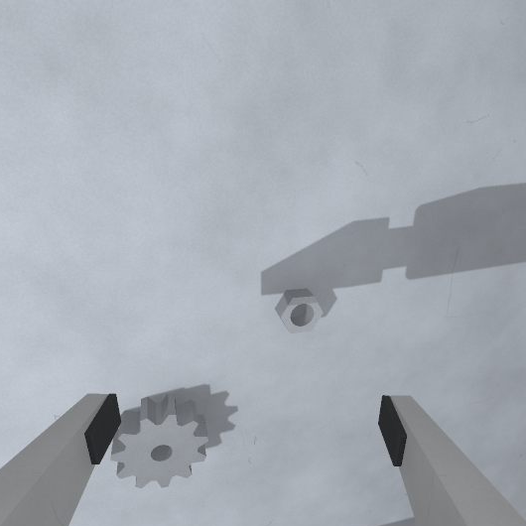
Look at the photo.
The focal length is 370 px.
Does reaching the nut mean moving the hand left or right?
Right
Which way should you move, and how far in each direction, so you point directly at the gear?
1.8 inches to the left, 2.1 inches down
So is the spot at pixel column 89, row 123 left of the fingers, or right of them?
Left
